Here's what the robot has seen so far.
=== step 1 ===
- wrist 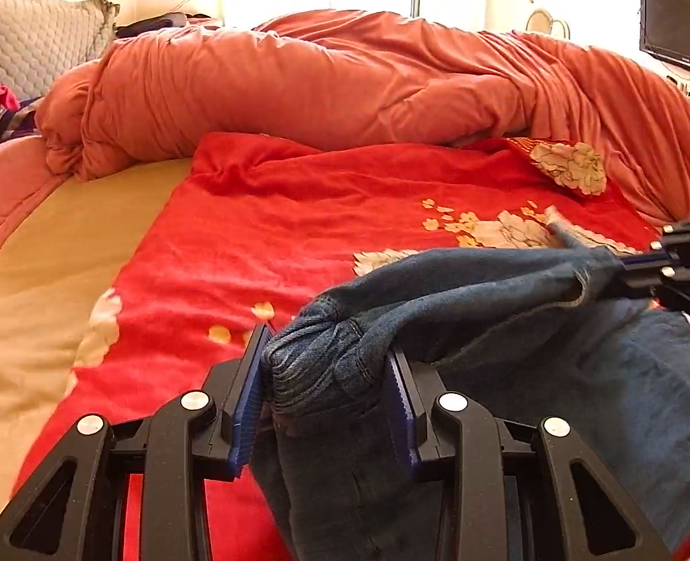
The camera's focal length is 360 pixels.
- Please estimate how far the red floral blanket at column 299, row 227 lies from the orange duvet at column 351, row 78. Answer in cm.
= 29.8
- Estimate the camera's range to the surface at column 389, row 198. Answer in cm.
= 48.6
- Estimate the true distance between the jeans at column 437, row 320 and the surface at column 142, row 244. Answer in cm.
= 33.3
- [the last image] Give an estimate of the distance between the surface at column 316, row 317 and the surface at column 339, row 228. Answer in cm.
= 30.3
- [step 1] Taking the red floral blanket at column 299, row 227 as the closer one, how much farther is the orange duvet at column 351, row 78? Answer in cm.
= 11.0
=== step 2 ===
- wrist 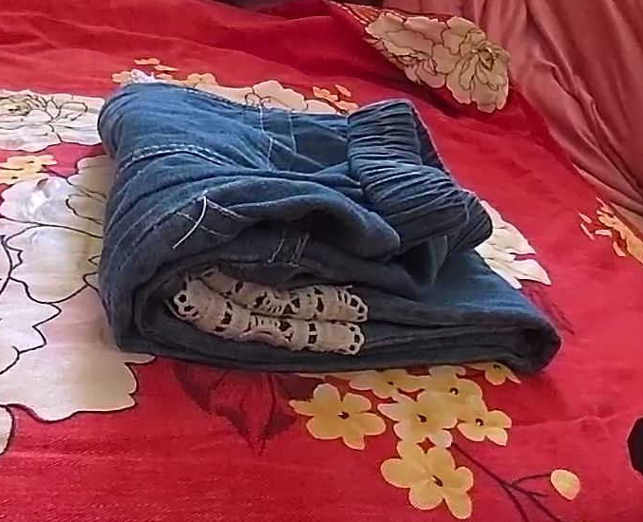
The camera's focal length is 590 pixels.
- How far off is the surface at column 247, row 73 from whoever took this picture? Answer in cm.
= 51.4
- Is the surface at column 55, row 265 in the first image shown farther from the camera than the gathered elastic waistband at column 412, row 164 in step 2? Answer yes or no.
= Yes.
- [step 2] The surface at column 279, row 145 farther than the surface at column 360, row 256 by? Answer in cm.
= 5.4
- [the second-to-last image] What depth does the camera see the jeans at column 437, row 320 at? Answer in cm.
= 11.1
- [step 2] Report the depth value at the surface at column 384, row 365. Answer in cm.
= 20.4
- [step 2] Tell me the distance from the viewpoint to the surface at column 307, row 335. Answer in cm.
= 18.7
